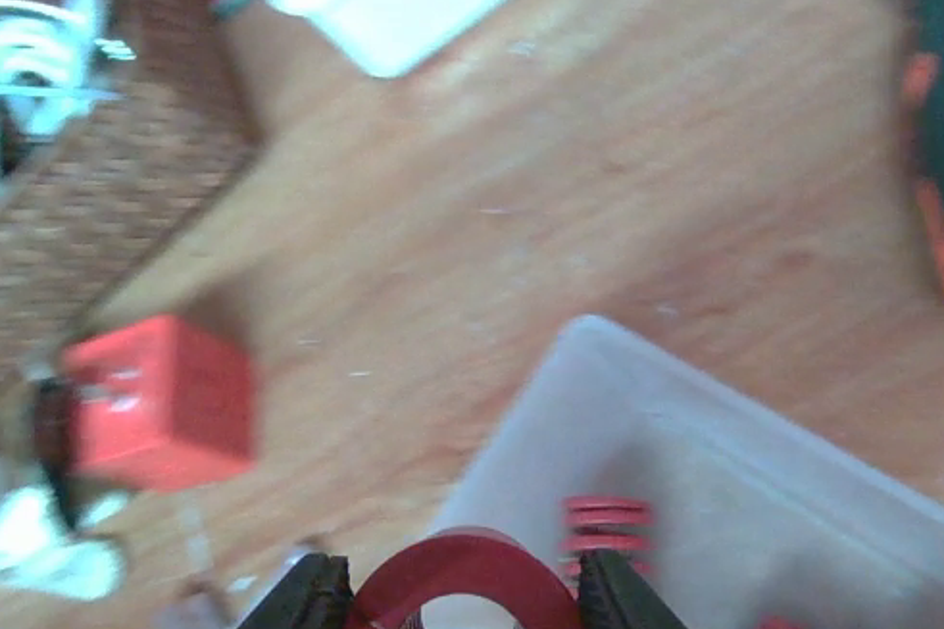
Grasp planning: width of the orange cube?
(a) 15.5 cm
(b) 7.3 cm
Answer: (b)
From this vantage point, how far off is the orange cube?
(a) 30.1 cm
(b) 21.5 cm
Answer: (a)
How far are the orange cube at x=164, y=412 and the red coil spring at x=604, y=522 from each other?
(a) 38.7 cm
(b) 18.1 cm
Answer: (b)
